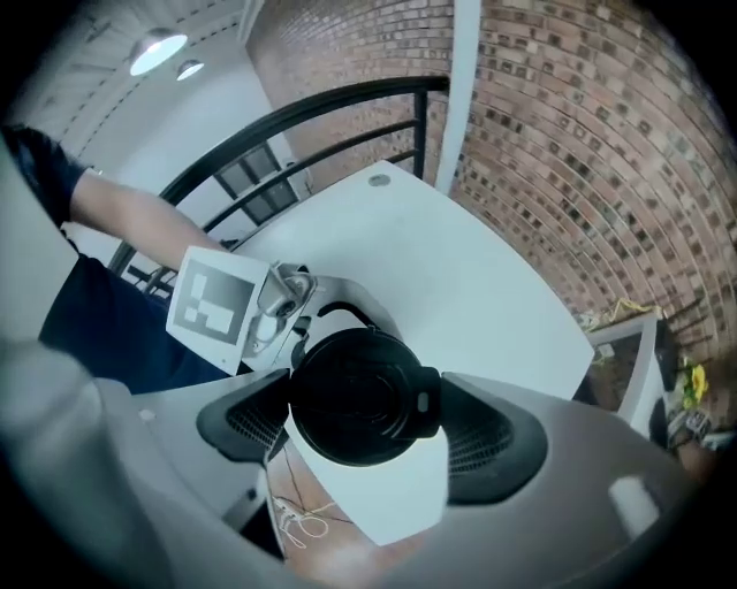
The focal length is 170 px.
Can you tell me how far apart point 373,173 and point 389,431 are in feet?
2.055

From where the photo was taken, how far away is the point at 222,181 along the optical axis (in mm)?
2145

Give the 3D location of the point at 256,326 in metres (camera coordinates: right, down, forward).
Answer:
(-0.094, 0.030, 0.132)

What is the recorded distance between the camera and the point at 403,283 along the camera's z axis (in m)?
0.354

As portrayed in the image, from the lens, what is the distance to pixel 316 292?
16.0 cm

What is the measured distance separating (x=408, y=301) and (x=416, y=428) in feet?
0.862

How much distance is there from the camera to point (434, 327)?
31.4 cm

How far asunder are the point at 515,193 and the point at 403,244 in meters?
0.858

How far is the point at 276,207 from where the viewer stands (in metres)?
2.568

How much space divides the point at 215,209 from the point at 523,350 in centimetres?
396.8

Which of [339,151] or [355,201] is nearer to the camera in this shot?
[355,201]

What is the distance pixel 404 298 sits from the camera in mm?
342

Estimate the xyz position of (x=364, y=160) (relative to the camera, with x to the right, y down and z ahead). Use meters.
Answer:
(-0.026, -1.364, 1.553)

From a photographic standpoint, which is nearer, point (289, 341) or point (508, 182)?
point (289, 341)

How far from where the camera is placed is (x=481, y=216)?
95.8cm

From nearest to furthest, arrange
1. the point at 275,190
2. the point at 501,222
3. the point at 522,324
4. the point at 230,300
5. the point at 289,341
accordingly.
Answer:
1. the point at 230,300
2. the point at 289,341
3. the point at 522,324
4. the point at 501,222
5. the point at 275,190

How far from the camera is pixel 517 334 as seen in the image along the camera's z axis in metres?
0.279
